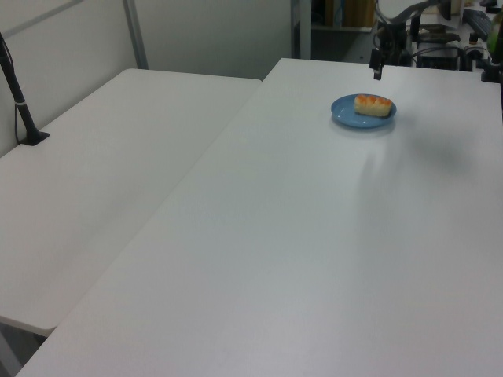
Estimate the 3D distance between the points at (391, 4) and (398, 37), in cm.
20.5
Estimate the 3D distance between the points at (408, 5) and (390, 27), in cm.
19.7
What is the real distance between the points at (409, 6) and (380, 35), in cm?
22.6
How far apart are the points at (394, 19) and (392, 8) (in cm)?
2.9
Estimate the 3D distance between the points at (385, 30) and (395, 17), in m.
0.171
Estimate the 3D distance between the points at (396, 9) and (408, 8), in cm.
2.8
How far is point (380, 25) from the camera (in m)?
1.300
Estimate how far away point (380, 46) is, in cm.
133.4
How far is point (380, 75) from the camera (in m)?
1.379
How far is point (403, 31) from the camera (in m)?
1.303
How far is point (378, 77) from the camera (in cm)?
137.9
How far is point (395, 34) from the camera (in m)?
1.294
